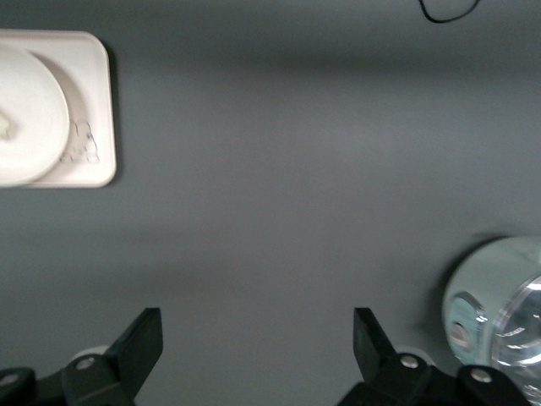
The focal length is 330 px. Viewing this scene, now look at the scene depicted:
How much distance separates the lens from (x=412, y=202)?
1.735ft

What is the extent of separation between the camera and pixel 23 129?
1.584 ft

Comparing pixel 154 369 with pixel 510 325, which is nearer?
pixel 510 325

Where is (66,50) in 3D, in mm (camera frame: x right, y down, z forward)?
(-299, -223, 469)

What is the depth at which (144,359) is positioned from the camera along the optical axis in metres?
0.13

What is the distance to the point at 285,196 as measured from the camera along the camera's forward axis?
0.52 metres

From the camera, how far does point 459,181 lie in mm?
526

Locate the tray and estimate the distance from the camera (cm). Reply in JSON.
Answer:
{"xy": [97, 110], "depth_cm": 48.5}

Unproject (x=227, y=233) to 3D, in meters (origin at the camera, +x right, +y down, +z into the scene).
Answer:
(-0.072, 0.047, 0.525)

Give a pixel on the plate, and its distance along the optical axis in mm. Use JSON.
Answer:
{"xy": [33, 110], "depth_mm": 479}

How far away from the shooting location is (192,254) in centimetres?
52.9

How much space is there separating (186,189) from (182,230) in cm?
6.6

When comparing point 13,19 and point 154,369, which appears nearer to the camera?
point 13,19

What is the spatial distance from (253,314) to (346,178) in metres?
0.27

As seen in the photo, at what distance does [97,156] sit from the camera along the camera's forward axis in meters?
0.49

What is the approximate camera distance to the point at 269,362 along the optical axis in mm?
567

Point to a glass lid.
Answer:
(526, 330)

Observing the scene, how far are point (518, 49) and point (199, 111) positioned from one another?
49.6cm

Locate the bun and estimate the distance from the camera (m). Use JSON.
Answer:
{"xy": [7, 127], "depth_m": 0.479}

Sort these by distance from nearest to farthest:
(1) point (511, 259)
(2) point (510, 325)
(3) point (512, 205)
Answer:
1. (1) point (511, 259)
2. (2) point (510, 325)
3. (3) point (512, 205)

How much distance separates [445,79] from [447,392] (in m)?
0.52
